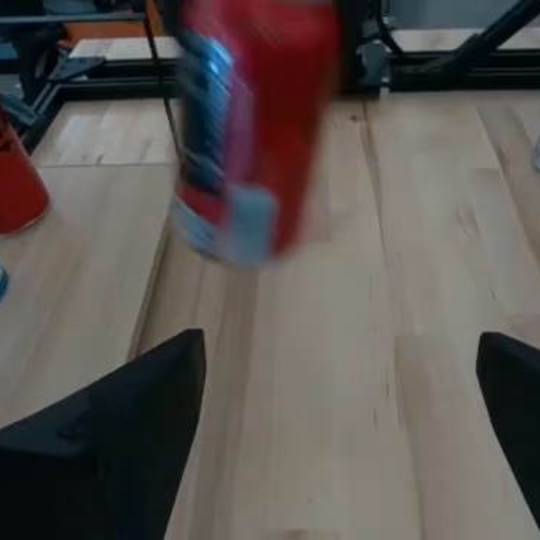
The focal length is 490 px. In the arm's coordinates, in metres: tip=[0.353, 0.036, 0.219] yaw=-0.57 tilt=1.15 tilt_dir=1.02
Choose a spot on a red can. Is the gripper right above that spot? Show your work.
Red can: at (255, 122)
Where the gripper would land: below the image
Error right in the image ≈ -0.030 m
Error up in the image ≈ 0.104 m
Image right, in the arm's axes = (cos(yaw), sin(yaw)) = (cos(-0.57), sin(-0.57)) = (0.842, -0.540)
Image up, in the arm's axes = (-sin(yaw), cos(yaw)) = (0.540, 0.842)
Move = error right × image right + error up × image up = -0.030 × (0.842, -0.540) + 0.104 × (0.540, 0.842) = (0.031, 0.104) m
Goal = tip + move = (0.353, 0.036) + (0.031, 0.104) = (0.384, 0.140) m
Distance to move = √(0.031² + 0.104²) = 0.109 m
Lined up (within 0.02 m)? 0.109 ≥ 0.02, so no
